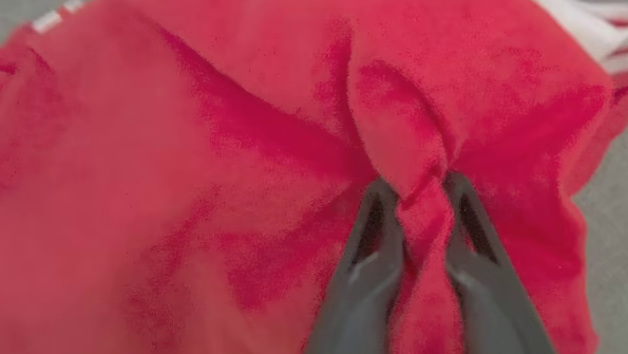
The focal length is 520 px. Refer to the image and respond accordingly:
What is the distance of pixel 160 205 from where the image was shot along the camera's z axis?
0.460ft

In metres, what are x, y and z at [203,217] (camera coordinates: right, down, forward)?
(-0.026, 0.009, 0.138)

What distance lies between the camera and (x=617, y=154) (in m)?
0.170

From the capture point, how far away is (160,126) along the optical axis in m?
0.142

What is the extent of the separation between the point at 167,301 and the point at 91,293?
0.064ft

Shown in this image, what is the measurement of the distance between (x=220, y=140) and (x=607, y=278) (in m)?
0.136

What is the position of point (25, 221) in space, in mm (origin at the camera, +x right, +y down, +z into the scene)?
(-75, 11, 158)

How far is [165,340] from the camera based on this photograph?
5.69 inches

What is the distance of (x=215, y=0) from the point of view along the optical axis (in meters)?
0.130

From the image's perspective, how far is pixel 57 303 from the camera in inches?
5.92

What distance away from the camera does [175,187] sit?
0.456ft

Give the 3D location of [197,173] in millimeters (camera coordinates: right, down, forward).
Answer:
(-28, -1, 137)

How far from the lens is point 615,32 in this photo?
123 mm

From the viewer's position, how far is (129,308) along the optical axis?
146mm
